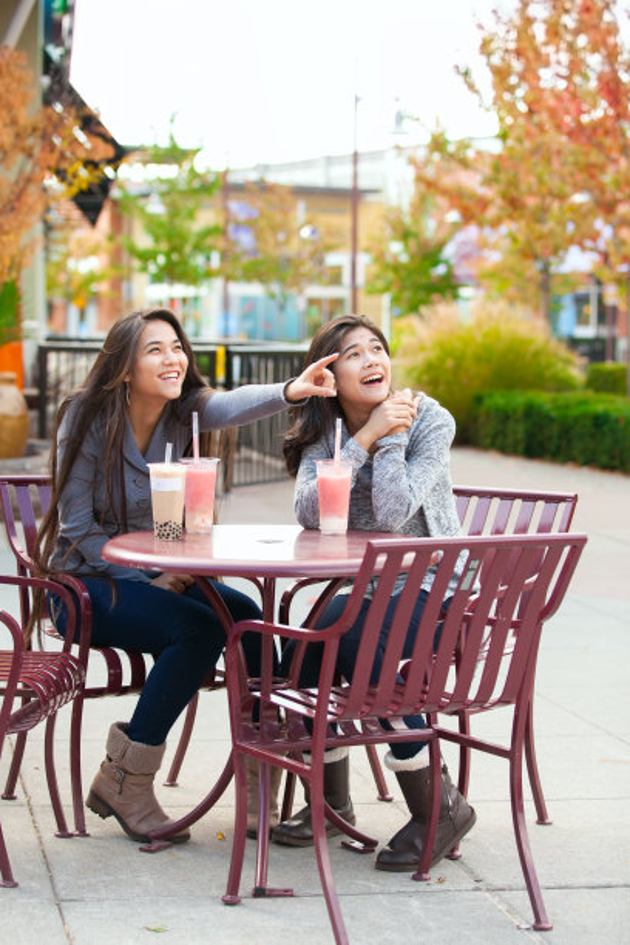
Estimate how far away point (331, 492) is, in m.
4.086
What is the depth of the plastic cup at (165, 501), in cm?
399.6
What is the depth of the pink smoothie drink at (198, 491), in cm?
410.9
